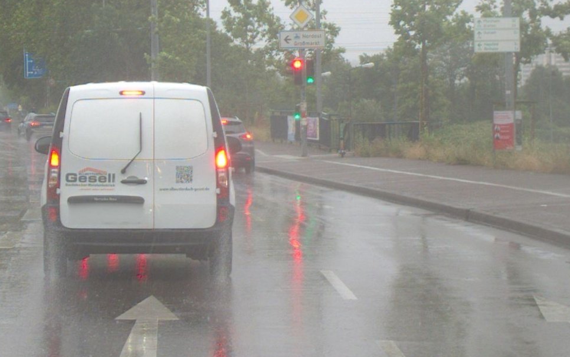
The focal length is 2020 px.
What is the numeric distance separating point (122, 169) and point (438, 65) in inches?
1701

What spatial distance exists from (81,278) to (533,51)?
107 feet

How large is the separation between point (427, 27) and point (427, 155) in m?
6.99

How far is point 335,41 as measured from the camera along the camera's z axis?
6655cm

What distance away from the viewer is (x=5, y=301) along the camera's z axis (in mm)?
17505

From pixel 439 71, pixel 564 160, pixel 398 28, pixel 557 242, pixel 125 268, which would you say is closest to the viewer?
pixel 125 268

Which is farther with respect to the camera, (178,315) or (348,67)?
(348,67)

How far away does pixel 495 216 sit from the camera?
1113 inches

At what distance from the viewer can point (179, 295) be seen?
693 inches

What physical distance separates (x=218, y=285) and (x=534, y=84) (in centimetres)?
3258

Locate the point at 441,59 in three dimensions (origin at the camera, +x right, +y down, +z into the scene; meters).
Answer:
(4.64, -3.51, 60.38)

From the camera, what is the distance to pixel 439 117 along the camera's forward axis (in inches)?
2376

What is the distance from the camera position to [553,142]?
47690mm

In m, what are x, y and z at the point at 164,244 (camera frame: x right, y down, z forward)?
(-1.05, 0.57, 17.64)

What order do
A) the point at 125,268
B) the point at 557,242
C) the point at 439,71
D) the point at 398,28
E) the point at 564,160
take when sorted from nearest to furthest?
1. the point at 125,268
2. the point at 557,242
3. the point at 564,160
4. the point at 439,71
5. the point at 398,28

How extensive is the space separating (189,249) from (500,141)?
3046 centimetres

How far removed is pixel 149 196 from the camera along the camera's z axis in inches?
692

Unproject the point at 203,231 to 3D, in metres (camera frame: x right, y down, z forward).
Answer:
(-0.71, 0.46, 17.65)

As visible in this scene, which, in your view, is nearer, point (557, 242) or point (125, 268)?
point (125, 268)

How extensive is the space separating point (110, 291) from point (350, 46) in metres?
49.6

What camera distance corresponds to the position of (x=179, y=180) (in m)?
17.7

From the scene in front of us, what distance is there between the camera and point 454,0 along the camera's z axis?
197 feet

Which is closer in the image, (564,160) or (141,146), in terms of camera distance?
(141,146)
